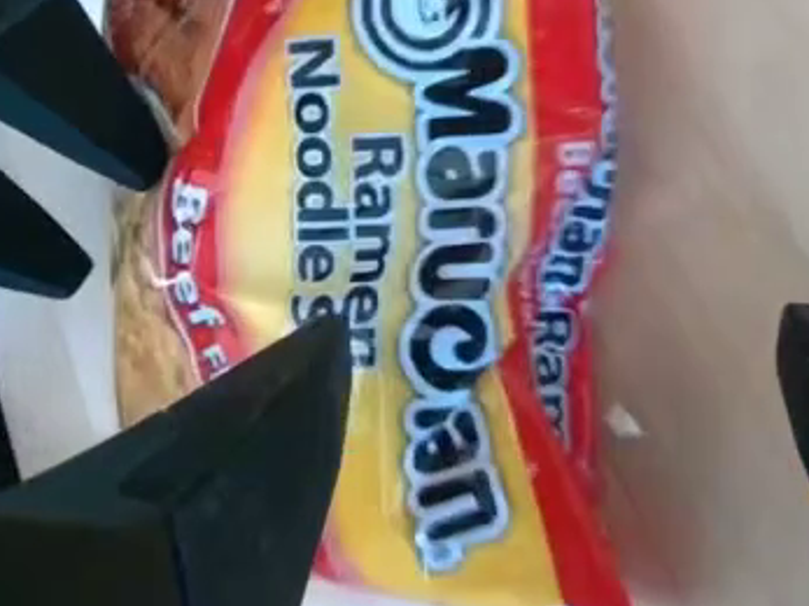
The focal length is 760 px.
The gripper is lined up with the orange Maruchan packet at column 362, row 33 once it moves 1.2 in to the left and 1.6 in up.
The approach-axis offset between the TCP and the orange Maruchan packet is 0.9 in.
